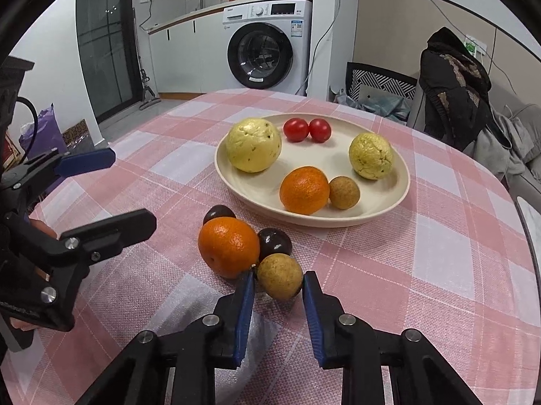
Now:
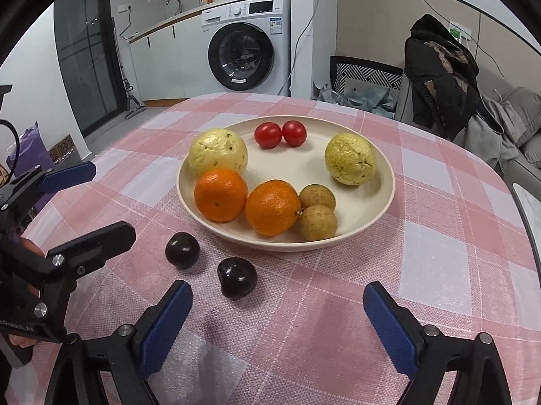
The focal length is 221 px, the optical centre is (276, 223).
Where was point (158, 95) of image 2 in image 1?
[174, 88]
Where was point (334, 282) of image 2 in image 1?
[357, 258]
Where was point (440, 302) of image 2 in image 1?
[447, 284]
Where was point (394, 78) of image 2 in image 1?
[408, 87]
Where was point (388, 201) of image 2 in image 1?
[403, 194]
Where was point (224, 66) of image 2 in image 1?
[242, 64]
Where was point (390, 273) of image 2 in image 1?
[404, 255]
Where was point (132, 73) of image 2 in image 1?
[149, 64]
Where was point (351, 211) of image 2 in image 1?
[371, 200]
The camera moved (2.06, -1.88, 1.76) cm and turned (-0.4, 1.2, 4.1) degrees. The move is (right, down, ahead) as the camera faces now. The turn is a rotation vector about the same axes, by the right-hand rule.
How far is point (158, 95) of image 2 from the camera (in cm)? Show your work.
In image 1: (174, 88)
Lens distortion: too large to triangulate
Depth by eye ~ 186.9 cm
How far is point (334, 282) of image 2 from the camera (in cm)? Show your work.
In image 1: (357, 258)
Lens distortion: small
With the camera's turn undone = (357, 258) rotated by (0.4, -1.2, -4.1) degrees = (354, 251)
Disparity in y = 251 - 282 = -31 px
Pixels from centre = 251 - 223 = 28 px
Depth = (focal length * move down - pixels from centre * move ahead) / disparity = (221 * (-1.88) - 28 * 1.76) / (-31) = (-415.48 - 49.28) / (-31) = -464.76 / (-31) = 15.0 cm
